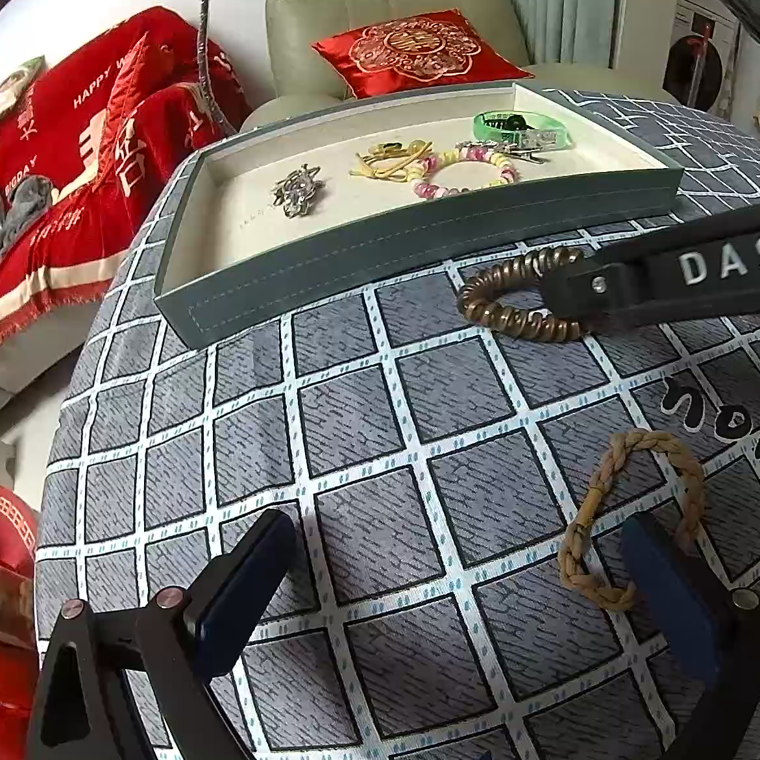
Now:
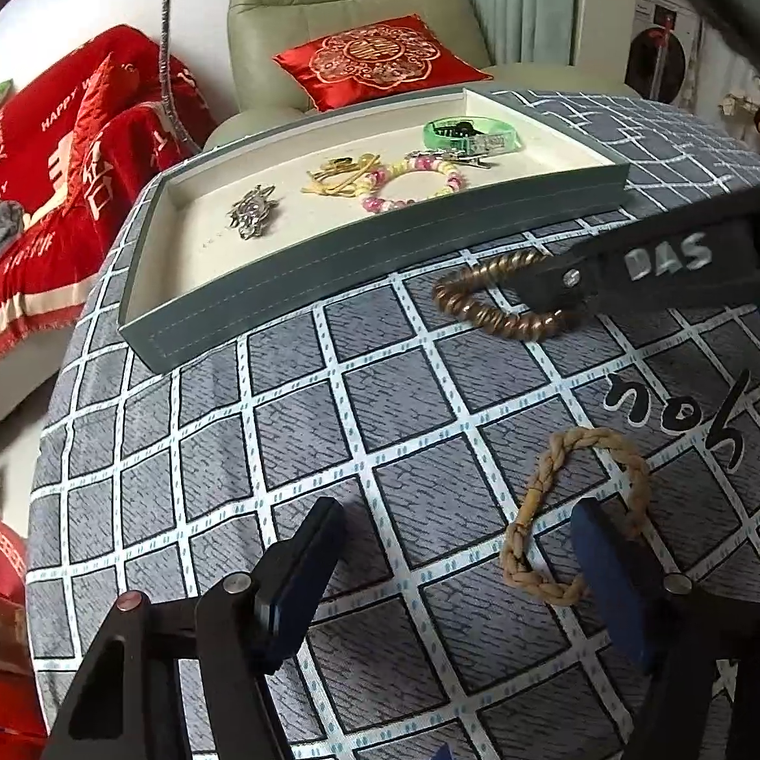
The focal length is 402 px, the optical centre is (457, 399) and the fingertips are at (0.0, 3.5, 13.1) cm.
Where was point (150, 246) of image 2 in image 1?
[189, 219]
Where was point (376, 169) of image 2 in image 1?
[427, 156]
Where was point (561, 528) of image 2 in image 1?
[618, 531]
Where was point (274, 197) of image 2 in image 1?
[321, 178]
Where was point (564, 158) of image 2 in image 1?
[615, 158]
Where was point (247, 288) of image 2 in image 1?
[294, 265]
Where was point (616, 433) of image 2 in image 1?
[674, 437]
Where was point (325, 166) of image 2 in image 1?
[374, 150]
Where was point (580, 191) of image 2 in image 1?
[633, 193]
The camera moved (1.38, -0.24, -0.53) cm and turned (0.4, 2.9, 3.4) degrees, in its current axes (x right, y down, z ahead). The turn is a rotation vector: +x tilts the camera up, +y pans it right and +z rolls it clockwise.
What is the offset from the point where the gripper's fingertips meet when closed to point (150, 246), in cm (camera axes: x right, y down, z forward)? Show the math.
Match in image 1: (189, 219)
Lens distortion: too large to triangulate
Depth ~ 18.3 cm
Right of the camera ~ -19.2 cm
Down from the camera ~ -9.5 cm
Offset = (right, down, depth) - fingertips = (-19.2, -9.5, 18.3) - (0.0, 3.5, 13.1) = (-19.2, -13.0, 5.2) cm
Between the fingers? no
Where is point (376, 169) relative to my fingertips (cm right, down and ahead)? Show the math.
Match in image 1: (427, 156)
Lens distortion: too large to triangulate
Depth ~ 23.8 cm
Right of the camera ~ -5.6 cm
Down from the camera ~ -15.7 cm
Offset = (right, down, depth) - fingertips = (-5.6, -15.7, 23.8) - (0.0, 3.5, 13.1) = (-5.6, -19.2, 10.7) cm
Between the fingers? no
